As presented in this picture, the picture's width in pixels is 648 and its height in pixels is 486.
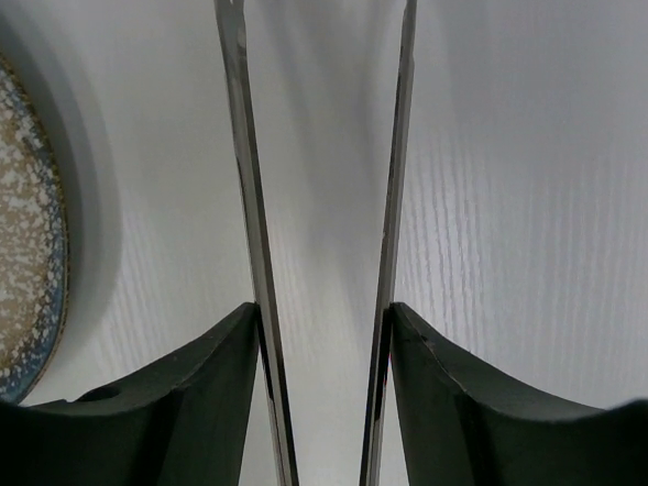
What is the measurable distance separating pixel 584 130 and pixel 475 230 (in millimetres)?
63

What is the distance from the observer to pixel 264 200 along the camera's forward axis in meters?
0.205

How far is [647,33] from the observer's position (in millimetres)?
176

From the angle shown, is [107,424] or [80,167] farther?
[80,167]

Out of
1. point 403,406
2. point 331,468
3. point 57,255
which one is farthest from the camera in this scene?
point 331,468

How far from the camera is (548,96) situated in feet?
0.604

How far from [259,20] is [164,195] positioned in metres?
0.090

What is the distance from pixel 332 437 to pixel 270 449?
37 millimetres

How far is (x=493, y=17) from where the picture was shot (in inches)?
7.02

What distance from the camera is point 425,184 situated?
0.197m

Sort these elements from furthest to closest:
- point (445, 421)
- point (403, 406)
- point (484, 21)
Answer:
point (484, 21)
point (403, 406)
point (445, 421)

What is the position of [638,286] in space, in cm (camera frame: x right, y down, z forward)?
(15.2, 2.1, 20.1)

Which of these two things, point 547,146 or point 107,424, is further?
point 547,146

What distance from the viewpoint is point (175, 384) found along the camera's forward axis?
79 millimetres

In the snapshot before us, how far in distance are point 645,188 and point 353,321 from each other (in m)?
0.148

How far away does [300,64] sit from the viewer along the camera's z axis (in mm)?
189

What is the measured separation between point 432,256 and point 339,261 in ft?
0.147

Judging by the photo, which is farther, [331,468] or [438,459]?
[331,468]

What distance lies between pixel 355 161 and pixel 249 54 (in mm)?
66

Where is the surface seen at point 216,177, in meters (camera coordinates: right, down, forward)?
(-0.050, -0.031, 0.204)

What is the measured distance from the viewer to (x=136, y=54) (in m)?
0.193

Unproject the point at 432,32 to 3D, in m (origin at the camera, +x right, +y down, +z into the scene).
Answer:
(0.046, -0.089, 0.181)

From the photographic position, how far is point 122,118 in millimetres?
201
